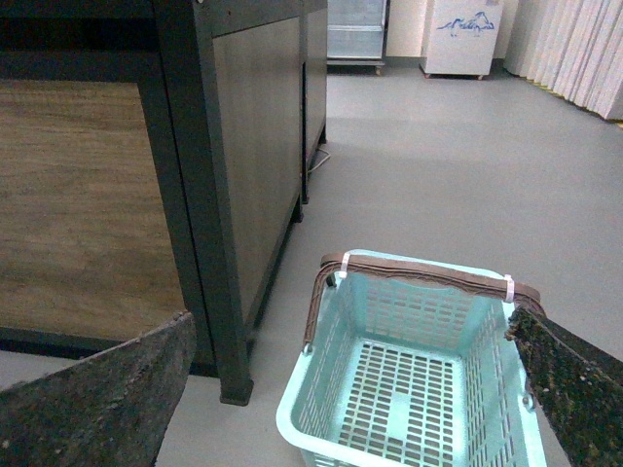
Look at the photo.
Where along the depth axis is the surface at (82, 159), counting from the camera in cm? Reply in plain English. About 46.2 centimetres.
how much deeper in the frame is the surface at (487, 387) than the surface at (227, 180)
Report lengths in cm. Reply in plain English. About 9.0 centimetres.
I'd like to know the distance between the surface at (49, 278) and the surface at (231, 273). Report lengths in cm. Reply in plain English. ~29.0 centimetres
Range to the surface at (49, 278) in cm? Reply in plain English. Close to 58.5 centimetres.
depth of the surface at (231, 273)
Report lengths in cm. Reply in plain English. 54.2 centimetres from the camera.
